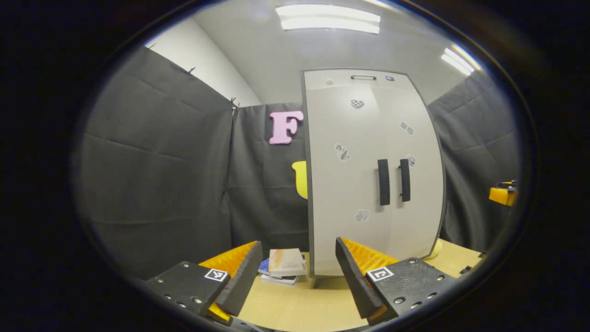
The pale grey shoe cabinet at (374, 175) — depth? (Unit: inches) Answer in JSON.
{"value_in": 20}
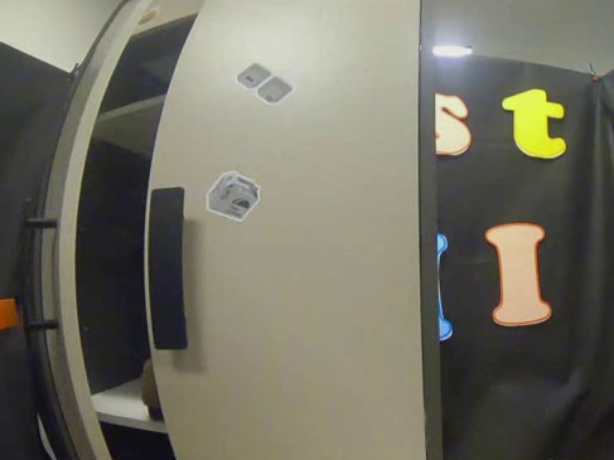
The white shelf at (124, 408) — depth? (Unit: inches) Answer in JSON.
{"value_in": 19}
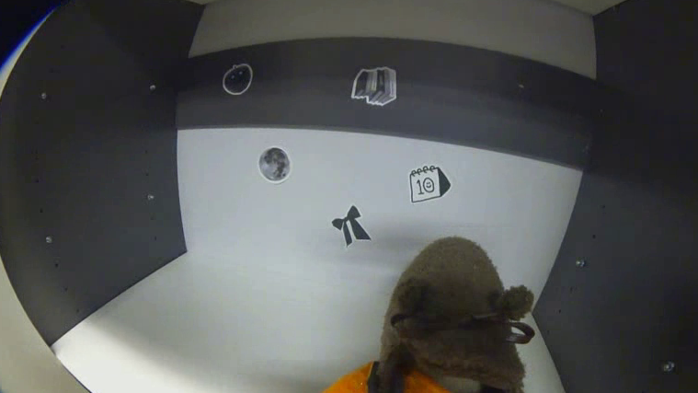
The spot at (174, 235) — depth? (Unit: inches) Answer in JSON.
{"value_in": 15}
